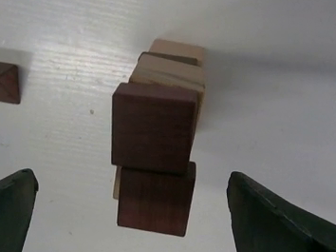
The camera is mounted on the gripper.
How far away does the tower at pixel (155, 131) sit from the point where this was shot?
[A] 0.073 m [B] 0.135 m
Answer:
[B] 0.135 m
